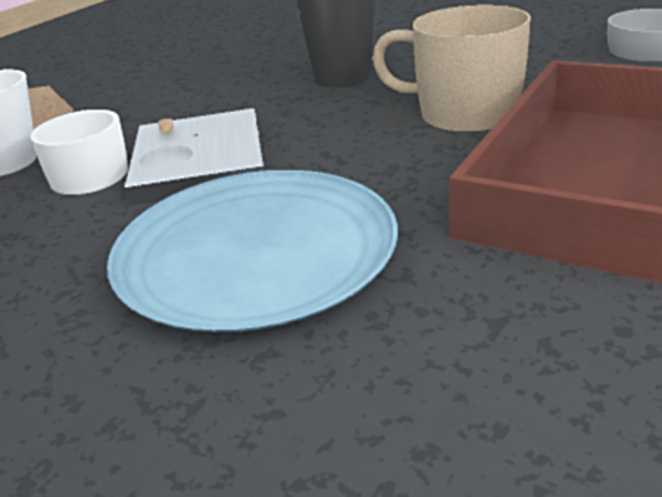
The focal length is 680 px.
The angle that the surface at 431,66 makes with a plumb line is 2 deg.
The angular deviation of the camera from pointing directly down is 57 deg.
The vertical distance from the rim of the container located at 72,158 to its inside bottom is 4.4 centimeters.
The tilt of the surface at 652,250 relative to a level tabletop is 90 deg.
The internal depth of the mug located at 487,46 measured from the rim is 7.6 centimeters.
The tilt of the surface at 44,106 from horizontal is 90 deg.
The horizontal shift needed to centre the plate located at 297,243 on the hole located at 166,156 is 15.5 centimeters.
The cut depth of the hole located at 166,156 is 0.4 centimeters.
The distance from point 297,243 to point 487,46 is 22.8 centimeters.
